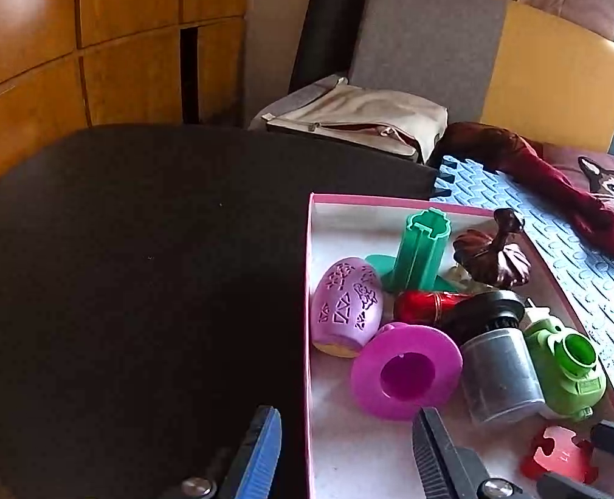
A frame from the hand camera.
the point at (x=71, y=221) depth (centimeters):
37.9
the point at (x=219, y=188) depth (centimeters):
41.8
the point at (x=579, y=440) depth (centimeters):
15.1
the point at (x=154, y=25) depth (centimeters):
83.5
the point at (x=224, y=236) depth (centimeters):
34.4
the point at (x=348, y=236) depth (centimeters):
30.5
